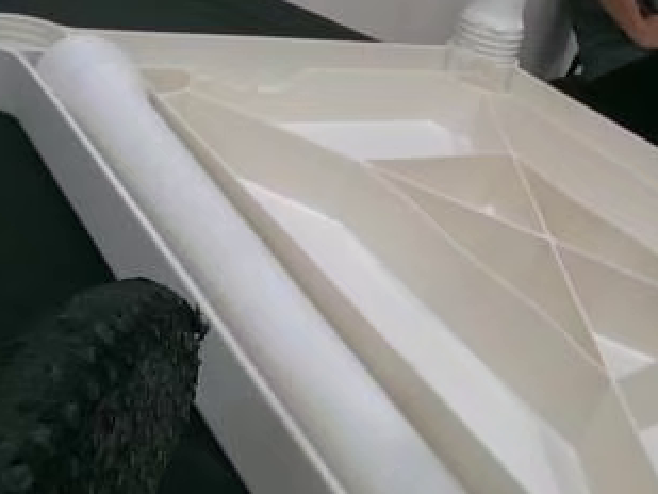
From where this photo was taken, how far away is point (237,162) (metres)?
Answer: 0.42 metres
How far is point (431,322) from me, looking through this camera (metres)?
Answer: 0.36 metres
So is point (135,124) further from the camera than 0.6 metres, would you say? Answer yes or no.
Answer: no
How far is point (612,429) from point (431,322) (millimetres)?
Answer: 100 millimetres
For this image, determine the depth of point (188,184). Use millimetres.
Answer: 353 millimetres
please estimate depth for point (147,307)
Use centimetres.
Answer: 9 centimetres
